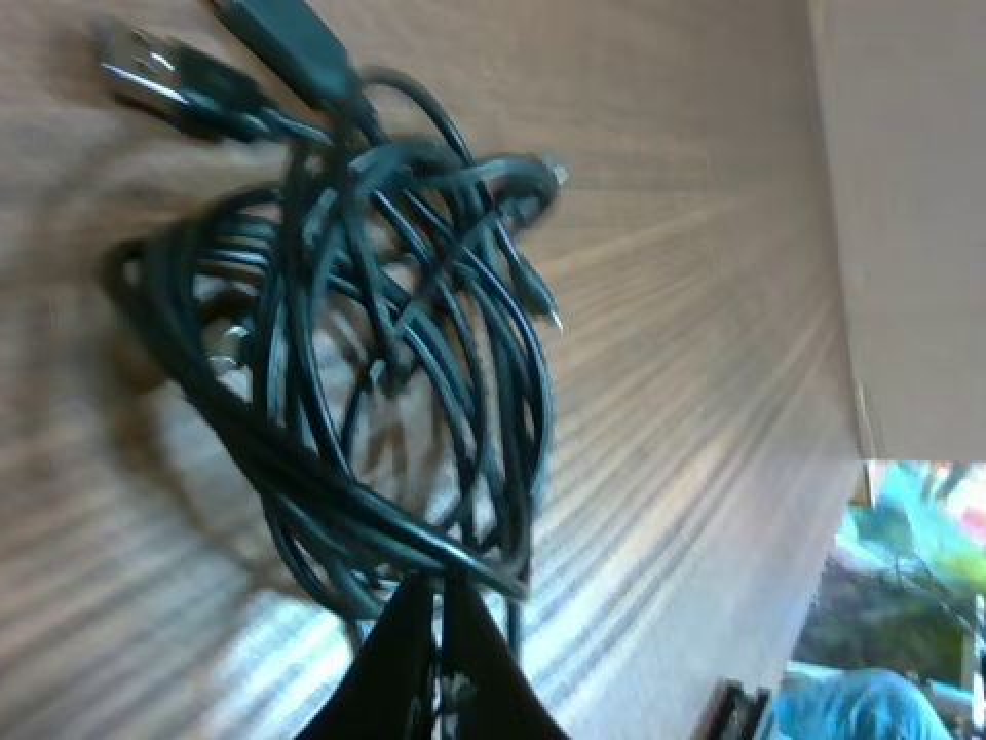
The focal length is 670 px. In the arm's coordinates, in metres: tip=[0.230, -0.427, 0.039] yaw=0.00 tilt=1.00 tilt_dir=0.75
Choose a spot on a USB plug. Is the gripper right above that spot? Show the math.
USB plug: at (171, 81)
Spot straight below the gripper: (243, 570)
Offset right in the picture ≈ -0.024 m
Offset up in the picture ≈ 0.088 m
Picture right, in the arm's axes = (cos(yaw), sin(yaw)) = (cos(0.00), sin(0.00)) = (1.000, 0.000)
Picture up, in the arm's axes = (-sin(yaw), cos(yaw)) = (0.000, 1.000)
Move = offset right × picture right + offset up × picture up = -0.024 × (1.000, 0.000) + 0.088 × (0.000, 1.000) = (-0.024, 0.088) m
New position = tip + move = (0.230, -0.427) + (-0.024, 0.088) = (0.206, -0.339) m
Distance to move = √((-0.024)² + 0.088²) = 0.091 m
Lined up (within 0.02 m)? 0.091 ≥ 0.02, so no
